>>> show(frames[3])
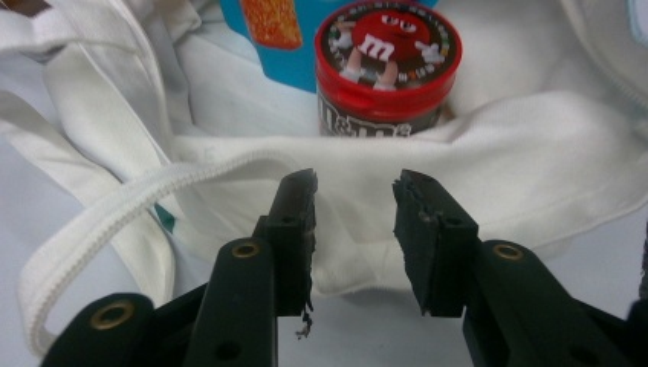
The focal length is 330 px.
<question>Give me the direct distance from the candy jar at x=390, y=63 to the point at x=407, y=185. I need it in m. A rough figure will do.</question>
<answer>0.07 m</answer>
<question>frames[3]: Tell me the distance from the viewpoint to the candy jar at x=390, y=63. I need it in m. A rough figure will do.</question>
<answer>0.14 m</answer>
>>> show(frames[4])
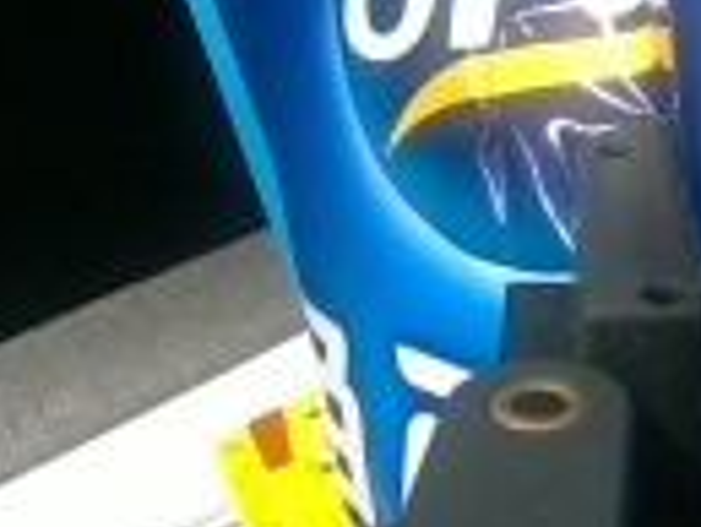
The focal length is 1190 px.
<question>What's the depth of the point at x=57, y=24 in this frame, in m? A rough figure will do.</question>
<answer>1.25 m</answer>
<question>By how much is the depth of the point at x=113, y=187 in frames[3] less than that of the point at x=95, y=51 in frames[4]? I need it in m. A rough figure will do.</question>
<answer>1.08 m</answer>
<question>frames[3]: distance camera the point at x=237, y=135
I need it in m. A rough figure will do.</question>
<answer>0.22 m</answer>
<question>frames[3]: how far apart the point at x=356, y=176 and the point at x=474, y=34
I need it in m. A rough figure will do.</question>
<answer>0.11 m</answer>
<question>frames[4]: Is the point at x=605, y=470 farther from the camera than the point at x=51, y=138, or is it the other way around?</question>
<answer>the point at x=51, y=138</answer>
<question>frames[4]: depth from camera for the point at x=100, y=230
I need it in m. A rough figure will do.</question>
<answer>1.41 m</answer>
